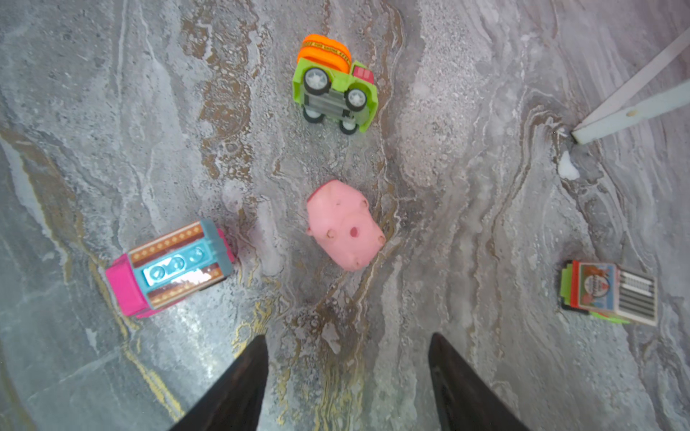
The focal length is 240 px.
[request] How far back from the lens is the point at <538, 309>?
[reply] 16.2 centimetres
[request] What is the Euclidean distance between the pig at <345, 224> and the point at <468, 384>?
[reply] 7.1 centimetres
[request] Find out if the pig at <345, 224> is farther than 20 centimetres from the camera
(yes/no)
[reply] no
